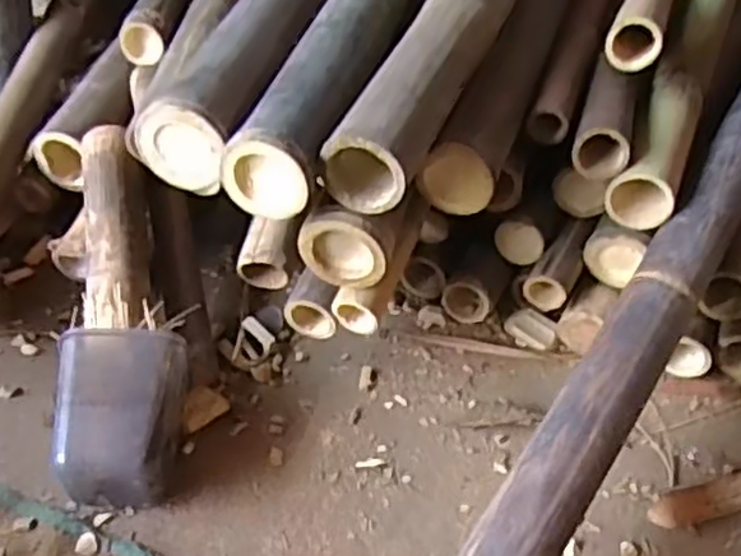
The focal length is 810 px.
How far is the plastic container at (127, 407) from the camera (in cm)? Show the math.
Edges: (119, 329), (119, 508)
Real size ≈ 15.6 cm
Size in the image = 508 - 329 = 179 px
Depth = focal length * real size / size in the image = 810 * 15.6 / 179 = 70.6 cm
